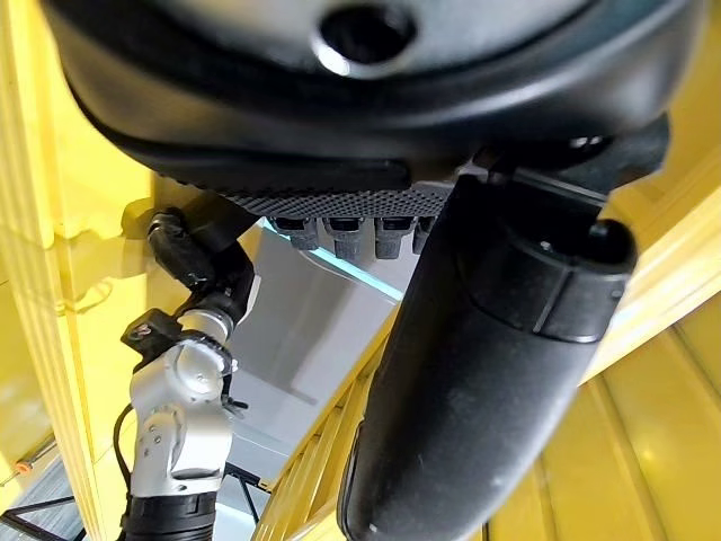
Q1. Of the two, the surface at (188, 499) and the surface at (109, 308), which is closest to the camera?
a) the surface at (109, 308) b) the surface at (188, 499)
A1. b)

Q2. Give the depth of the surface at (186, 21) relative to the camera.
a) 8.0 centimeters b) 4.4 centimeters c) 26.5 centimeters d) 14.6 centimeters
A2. b)

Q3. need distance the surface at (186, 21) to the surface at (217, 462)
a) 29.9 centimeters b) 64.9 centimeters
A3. a)

